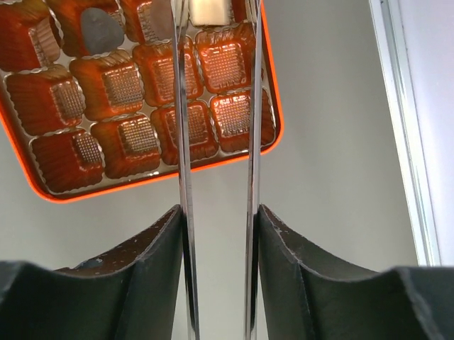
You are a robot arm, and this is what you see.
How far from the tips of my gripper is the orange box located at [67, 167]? About 0.149 meters.
